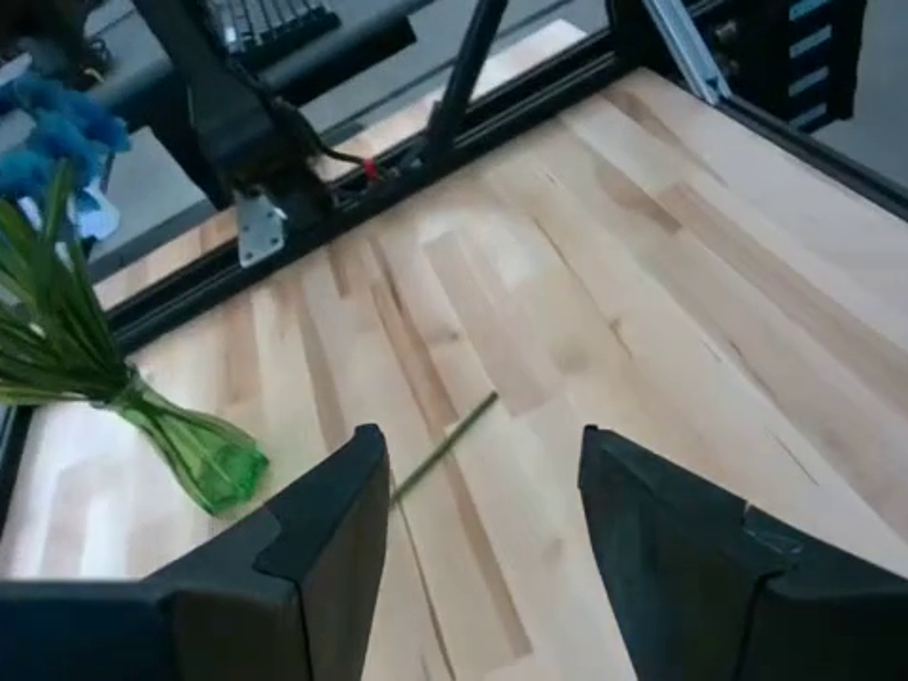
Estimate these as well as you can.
Compared with the fingertips, the green vase sits off to the side by 168 mm to the left.
The remaining forward travel before the fingers are even with the green vase is 284 mm.
